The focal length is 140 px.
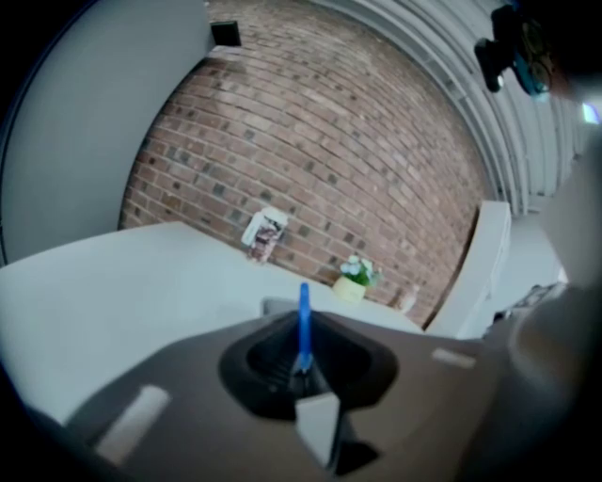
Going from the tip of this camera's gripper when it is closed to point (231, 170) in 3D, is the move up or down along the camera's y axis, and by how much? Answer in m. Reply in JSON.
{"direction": "up", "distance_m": 0.304}

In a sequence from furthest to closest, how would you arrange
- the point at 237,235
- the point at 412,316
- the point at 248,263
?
the point at 412,316 → the point at 237,235 → the point at 248,263

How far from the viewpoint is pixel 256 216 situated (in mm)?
412

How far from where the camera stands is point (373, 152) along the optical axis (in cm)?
51.2

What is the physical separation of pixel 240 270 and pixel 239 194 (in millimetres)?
274

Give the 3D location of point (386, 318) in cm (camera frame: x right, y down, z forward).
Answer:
(36.2, 33.2, 50.9)

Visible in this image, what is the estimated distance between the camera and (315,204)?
0.523m

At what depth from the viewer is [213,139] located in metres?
0.404

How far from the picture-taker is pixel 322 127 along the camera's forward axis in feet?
1.505

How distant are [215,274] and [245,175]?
0.351 m

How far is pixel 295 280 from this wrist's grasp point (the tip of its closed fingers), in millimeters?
391

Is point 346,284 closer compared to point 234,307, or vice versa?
point 234,307

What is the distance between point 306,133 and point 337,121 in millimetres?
146

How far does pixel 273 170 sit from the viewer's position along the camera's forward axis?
47.0 centimetres

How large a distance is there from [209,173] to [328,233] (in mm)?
507

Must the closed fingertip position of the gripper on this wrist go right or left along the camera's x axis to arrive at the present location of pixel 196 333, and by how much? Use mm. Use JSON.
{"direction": "left", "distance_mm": 151}

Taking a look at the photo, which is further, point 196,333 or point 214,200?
point 214,200

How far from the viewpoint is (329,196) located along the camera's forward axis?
0.524 m

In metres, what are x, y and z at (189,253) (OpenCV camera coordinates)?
(-0.283, 0.032, 0.304)

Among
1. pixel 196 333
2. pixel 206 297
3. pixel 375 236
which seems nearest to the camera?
pixel 196 333

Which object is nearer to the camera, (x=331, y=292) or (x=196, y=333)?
(x=196, y=333)

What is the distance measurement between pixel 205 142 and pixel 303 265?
0.613 m

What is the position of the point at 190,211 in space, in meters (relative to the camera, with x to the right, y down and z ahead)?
(-0.416, -0.112, 0.447)

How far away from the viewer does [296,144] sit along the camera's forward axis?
1.513 feet

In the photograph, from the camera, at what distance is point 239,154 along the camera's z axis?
0.437m

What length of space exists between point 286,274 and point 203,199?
0.412m

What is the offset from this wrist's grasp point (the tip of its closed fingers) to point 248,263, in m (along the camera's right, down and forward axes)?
(-0.176, 0.017, 0.324)
